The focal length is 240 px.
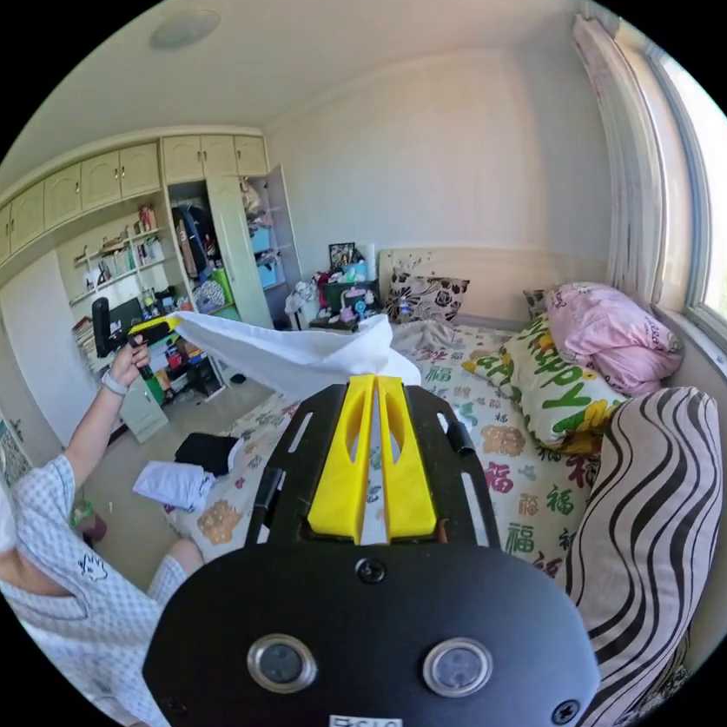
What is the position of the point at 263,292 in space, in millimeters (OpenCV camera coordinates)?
(-1494, -1076, 3440)

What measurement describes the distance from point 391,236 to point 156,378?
334.1 centimetres

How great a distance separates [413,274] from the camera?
8.131ft

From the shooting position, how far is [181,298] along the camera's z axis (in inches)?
101.16

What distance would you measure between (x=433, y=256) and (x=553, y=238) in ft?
3.90

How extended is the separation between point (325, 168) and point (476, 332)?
2.65 meters

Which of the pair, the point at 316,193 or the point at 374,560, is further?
the point at 316,193

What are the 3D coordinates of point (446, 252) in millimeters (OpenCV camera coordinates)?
(821, -1131, 2250)

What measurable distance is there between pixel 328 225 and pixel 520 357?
2722mm

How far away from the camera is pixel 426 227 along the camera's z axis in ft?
7.51

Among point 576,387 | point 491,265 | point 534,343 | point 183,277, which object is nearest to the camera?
point 576,387

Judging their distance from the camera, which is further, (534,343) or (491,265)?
(491,265)

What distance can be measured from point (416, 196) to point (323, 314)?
1.69 m

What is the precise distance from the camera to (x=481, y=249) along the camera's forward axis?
203.6 cm

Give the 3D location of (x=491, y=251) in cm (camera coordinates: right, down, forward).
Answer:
(117.7, -107.4, 198.6)

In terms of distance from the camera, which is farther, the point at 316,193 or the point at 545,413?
the point at 316,193

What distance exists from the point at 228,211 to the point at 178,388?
2448 millimetres

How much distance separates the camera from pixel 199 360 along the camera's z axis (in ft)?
8.90

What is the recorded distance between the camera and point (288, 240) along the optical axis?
330.6cm

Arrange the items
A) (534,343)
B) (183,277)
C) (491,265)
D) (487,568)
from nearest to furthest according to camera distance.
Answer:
(487,568) → (534,343) → (491,265) → (183,277)

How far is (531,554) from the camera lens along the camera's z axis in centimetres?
51.2

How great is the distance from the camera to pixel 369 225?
8.597 ft

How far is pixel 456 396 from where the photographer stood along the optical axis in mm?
1326
